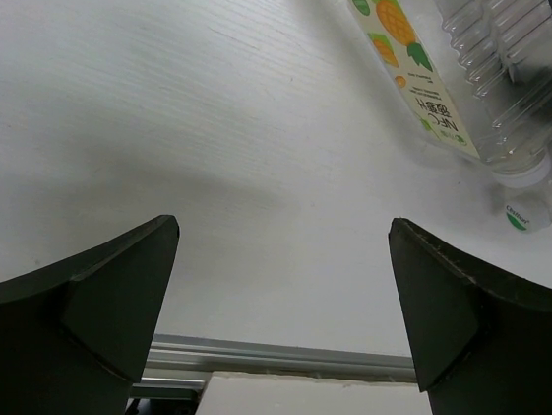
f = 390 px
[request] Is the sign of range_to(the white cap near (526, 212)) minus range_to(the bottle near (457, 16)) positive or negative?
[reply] positive
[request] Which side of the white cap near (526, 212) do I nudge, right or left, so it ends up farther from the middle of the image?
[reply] left
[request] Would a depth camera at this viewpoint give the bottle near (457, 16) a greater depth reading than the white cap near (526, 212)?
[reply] no
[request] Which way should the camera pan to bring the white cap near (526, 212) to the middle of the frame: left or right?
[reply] right
